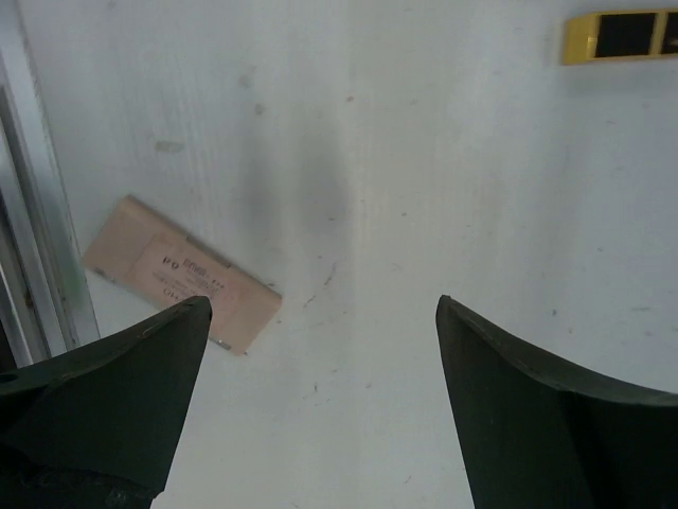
Q: Camera-wise, the surface at (392, 237) or the surface at (175, 101), which is closer?
A: the surface at (175, 101)
Q: how far away is the surface at (447, 181) from the camera in this shot
Report lengths in centimeters.
A: 24.3 cm
Q: Estimate the camera's range to the surface at (247, 481). Report lengths in centimeters.
A: 30.3 cm
